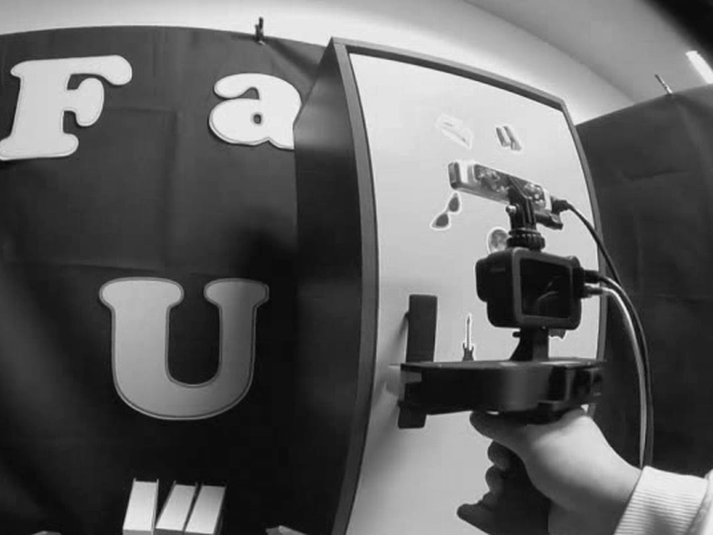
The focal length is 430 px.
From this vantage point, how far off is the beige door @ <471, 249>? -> 48.5 cm
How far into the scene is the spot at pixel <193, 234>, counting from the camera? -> 79.5 cm
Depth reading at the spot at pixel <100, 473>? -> 63.0 cm
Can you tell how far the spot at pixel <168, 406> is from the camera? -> 71.8 cm
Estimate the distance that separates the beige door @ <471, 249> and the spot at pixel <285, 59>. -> 79.8 cm
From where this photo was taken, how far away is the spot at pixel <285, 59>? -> 97.5 cm
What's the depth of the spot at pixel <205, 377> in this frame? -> 76.2 cm
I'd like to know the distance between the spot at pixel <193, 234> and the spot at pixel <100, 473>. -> 58.9 cm
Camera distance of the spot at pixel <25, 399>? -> 57.1 cm
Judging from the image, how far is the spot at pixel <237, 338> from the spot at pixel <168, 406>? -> 20.7 cm
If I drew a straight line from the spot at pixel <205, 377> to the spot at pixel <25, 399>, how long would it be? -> 36.5 cm
